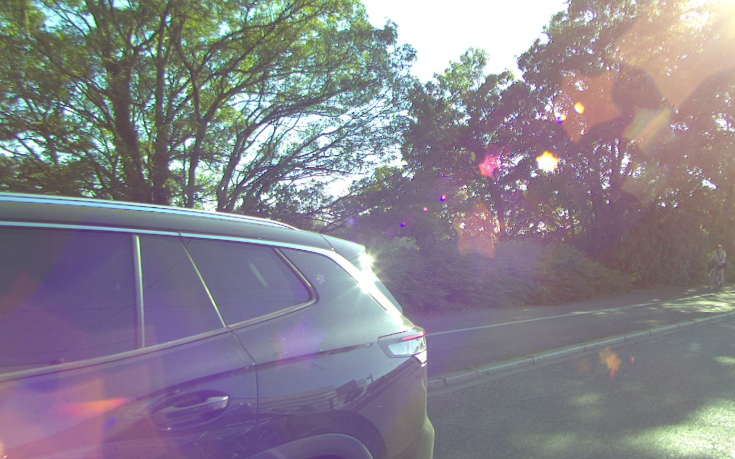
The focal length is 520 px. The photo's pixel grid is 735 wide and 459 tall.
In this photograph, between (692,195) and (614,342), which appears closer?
(614,342)

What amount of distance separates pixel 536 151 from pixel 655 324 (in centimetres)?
1095

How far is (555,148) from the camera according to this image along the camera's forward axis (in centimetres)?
1997

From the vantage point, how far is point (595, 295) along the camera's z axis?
54.3ft

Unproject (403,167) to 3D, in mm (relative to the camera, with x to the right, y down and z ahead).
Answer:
(1053, -1726, 15389)

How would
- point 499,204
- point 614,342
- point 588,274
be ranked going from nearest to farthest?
point 614,342
point 588,274
point 499,204

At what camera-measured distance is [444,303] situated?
11637 mm

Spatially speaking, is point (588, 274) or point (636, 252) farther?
point (636, 252)

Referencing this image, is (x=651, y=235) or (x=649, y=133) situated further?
(x=651, y=235)

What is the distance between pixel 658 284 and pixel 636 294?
15.9 ft

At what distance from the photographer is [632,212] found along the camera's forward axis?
2027cm

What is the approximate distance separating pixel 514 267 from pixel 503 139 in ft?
29.1

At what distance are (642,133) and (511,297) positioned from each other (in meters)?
9.21

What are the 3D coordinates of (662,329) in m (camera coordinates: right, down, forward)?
(5.67, 1.86, 10.13)

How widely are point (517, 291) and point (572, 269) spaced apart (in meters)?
2.59

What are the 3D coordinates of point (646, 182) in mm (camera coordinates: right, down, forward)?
(11182, -1799, 21299)

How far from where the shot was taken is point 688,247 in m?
23.1

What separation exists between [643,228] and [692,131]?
12.1 feet

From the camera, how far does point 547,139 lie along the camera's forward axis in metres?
20.8

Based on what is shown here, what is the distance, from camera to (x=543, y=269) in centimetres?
1452

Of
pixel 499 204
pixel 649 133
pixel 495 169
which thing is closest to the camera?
pixel 649 133

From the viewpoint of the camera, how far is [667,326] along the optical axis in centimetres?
1040

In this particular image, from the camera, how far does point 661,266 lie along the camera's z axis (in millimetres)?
21275
